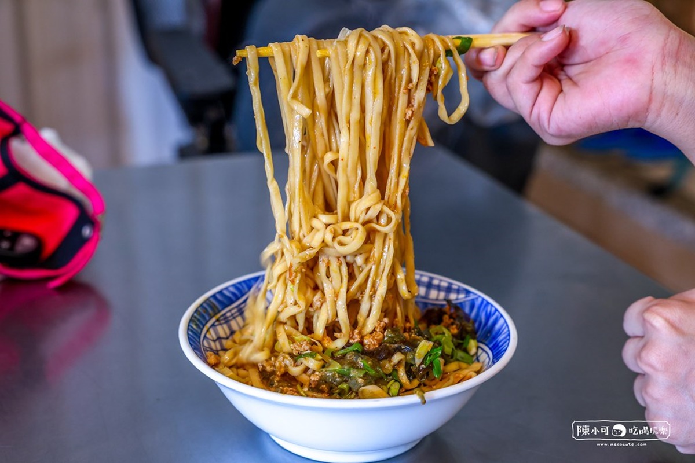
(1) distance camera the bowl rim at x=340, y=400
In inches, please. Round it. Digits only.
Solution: 20
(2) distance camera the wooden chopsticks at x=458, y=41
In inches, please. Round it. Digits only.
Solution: 23
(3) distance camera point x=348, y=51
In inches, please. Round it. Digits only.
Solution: 22
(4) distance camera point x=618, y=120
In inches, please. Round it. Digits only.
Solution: 24
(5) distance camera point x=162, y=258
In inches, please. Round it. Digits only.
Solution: 30
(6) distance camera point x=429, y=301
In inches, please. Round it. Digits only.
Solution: 25
